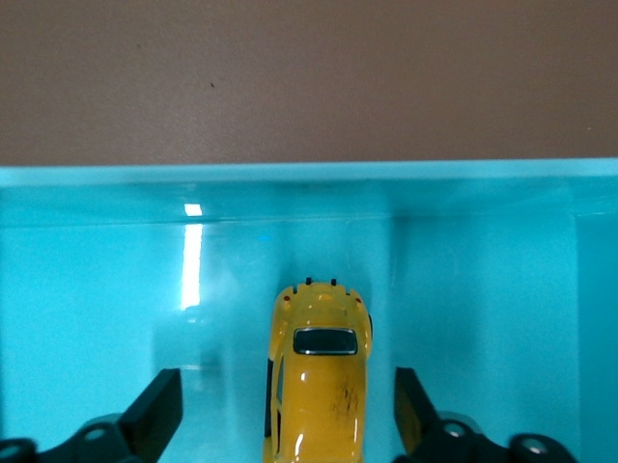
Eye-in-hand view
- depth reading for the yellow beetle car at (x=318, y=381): 0.138 m
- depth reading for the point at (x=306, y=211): 0.164 m
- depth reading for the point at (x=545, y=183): 0.104 m
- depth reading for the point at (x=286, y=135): 0.183 m
